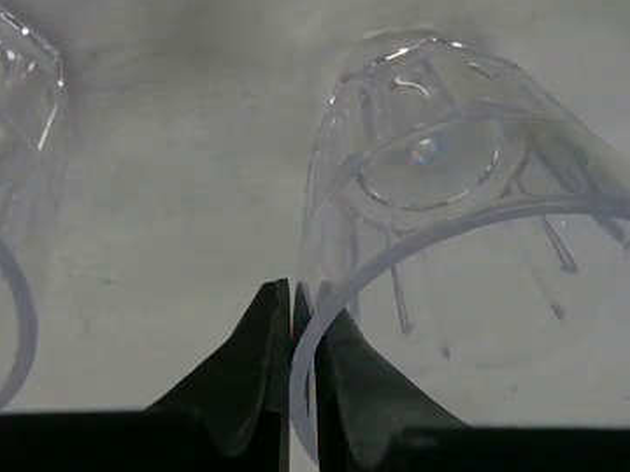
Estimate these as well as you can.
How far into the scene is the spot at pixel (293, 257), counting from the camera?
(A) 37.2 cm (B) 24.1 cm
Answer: (B)
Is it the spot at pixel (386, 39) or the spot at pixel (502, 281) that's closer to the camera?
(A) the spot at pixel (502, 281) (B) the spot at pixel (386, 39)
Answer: (B)
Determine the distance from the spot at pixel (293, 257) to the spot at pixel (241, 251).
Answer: 1.8 cm
